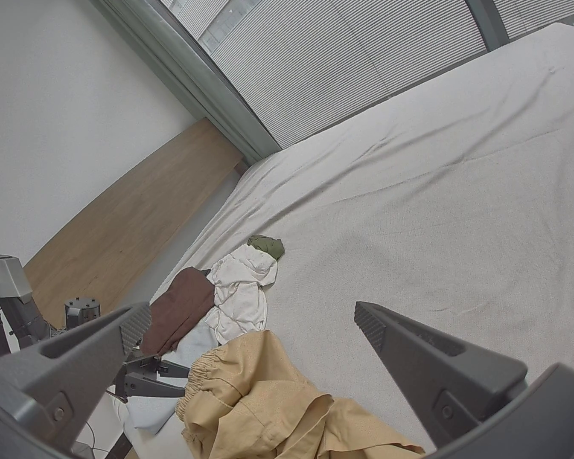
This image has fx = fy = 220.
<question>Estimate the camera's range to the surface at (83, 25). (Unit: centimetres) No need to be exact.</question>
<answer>Approximately 66 centimeters.</answer>
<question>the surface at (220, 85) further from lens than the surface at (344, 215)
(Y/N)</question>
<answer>Y</answer>
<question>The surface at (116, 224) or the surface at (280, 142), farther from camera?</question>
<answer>The surface at (280, 142) is farther.</answer>
